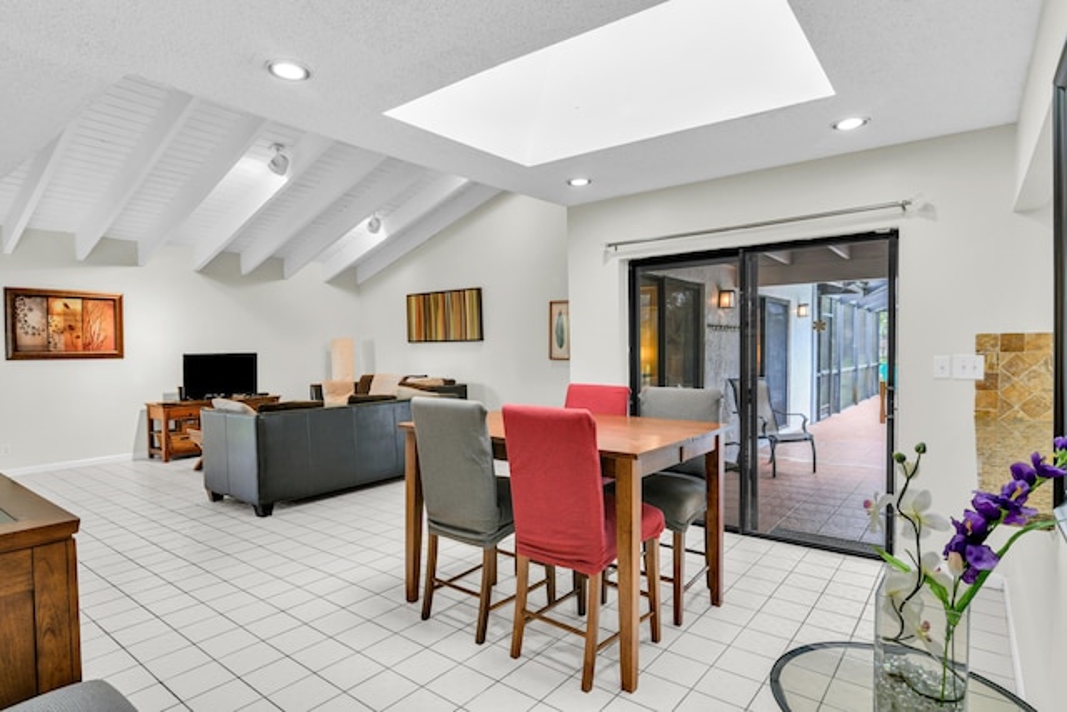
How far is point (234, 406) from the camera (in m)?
4.910
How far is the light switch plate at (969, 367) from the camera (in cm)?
319.9
